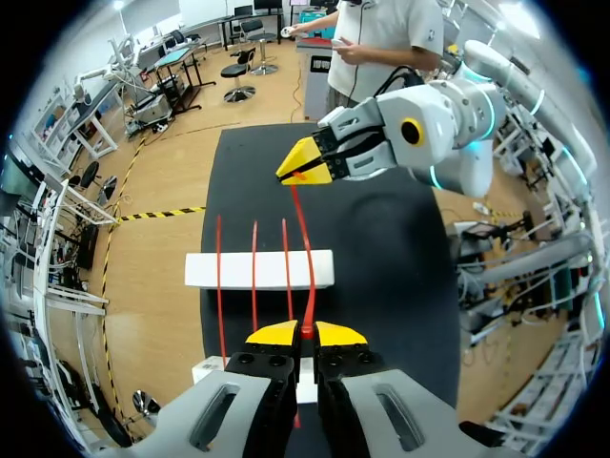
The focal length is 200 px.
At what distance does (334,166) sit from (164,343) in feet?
5.007

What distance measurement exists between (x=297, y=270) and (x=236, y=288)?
11.7cm

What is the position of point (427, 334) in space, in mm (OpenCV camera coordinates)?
(308, 258, 418)

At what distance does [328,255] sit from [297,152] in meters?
0.220

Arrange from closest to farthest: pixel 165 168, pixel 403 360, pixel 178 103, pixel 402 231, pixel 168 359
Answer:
1. pixel 403 360
2. pixel 402 231
3. pixel 168 359
4. pixel 165 168
5. pixel 178 103

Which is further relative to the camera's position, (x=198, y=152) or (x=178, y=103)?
(x=178, y=103)

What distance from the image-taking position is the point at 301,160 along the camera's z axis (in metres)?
0.180

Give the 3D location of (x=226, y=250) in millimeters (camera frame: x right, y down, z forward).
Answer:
(-199, 35, 455)

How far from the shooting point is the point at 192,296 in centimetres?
111.0

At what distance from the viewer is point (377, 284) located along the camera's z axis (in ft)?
1.493

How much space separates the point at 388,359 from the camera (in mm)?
396

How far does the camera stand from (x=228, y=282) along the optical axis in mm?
327

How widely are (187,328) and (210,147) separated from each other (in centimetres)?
146.4

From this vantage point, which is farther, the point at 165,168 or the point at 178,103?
the point at 178,103

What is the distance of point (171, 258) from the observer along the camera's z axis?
1177mm

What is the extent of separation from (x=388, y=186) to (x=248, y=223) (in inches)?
15.91

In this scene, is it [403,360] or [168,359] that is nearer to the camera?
[403,360]

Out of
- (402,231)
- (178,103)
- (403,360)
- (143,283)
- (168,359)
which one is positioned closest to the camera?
(403,360)

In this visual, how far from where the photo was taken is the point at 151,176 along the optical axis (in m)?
1.384

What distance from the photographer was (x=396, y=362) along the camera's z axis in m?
0.393

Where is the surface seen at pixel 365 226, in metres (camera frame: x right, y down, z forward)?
(0.142, -0.024, 0.502)

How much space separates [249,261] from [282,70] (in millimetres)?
2867

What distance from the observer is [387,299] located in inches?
17.51
